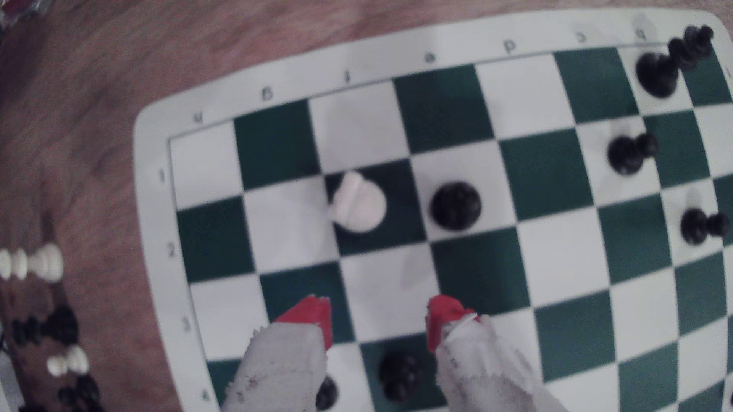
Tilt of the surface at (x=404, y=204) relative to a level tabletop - 1 degree
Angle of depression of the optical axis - 81 degrees
